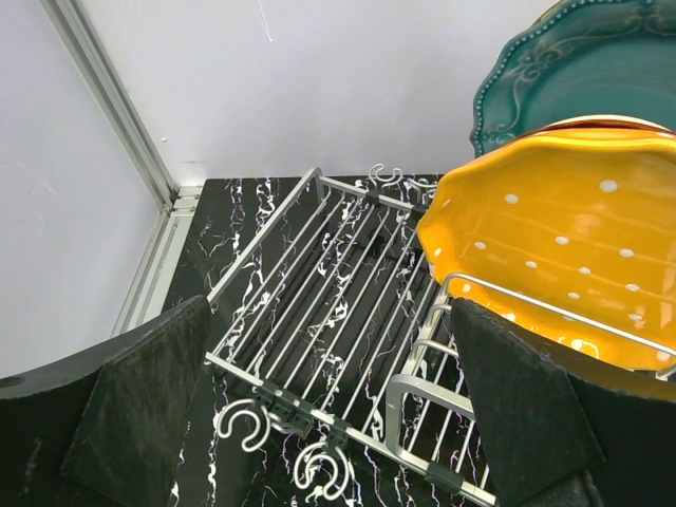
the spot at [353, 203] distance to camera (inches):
26
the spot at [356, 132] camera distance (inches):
25
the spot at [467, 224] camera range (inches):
10
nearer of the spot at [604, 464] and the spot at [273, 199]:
spot at [604, 464]
